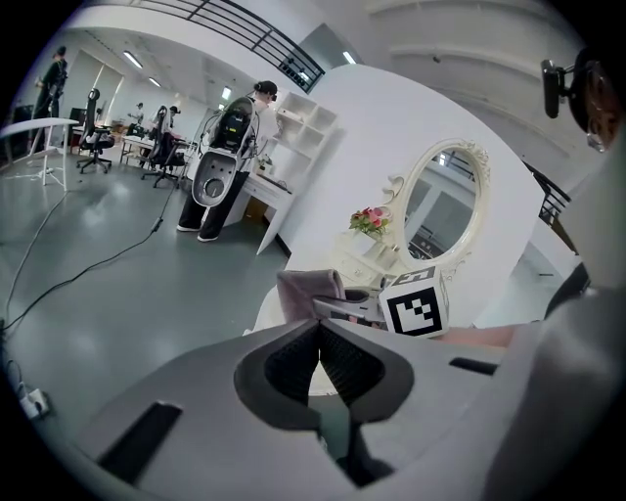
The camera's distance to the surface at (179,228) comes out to 1.19 meters.
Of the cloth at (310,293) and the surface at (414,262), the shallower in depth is the cloth at (310,293).
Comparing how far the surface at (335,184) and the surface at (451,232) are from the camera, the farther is the surface at (451,232).
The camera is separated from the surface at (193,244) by 1.26 meters.
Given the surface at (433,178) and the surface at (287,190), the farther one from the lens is the surface at (433,178).
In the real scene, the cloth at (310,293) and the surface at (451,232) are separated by 3.55 meters, point to point.
